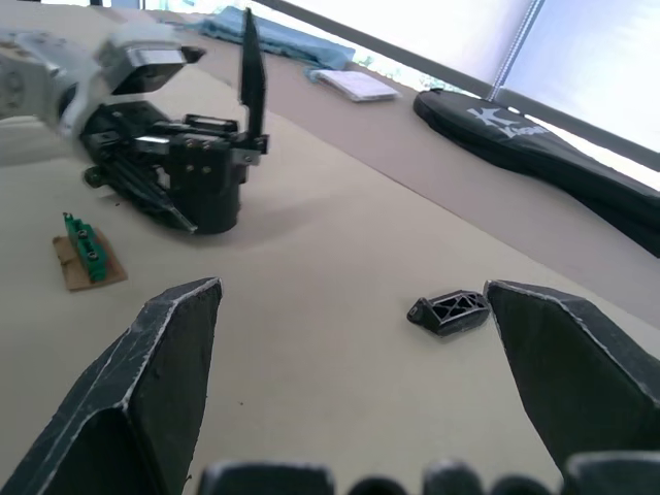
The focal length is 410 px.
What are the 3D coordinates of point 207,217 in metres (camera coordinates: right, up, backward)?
(-0.085, 0.019, -0.278)

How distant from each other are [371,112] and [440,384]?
487 millimetres

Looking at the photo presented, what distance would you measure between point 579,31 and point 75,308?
3.129 feet

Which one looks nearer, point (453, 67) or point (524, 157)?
point (524, 157)

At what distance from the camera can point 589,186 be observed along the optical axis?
53.0cm

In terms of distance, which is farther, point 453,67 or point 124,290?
point 453,67

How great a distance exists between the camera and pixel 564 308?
0.245 ft

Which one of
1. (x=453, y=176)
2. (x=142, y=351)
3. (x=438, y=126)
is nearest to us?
(x=142, y=351)

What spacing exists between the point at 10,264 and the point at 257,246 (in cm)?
14.4

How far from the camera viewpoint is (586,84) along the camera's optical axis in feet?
2.603

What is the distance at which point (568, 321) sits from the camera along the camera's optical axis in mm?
73

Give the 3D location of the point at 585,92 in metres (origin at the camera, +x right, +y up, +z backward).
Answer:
(0.503, 0.304, -0.797)

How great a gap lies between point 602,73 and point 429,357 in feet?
2.653

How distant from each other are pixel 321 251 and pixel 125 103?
0.574ft

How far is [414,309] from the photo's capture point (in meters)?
0.274

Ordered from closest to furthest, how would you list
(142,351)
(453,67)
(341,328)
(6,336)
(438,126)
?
(142,351)
(6,336)
(341,328)
(438,126)
(453,67)

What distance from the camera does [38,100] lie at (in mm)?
281

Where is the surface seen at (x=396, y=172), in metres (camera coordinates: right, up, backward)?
(0.075, 0.084, -0.470)

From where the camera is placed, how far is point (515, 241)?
40.4cm

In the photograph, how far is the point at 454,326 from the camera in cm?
26.7

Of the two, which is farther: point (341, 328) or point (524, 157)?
point (524, 157)

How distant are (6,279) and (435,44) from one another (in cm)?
94.6

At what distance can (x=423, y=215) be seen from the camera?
404mm
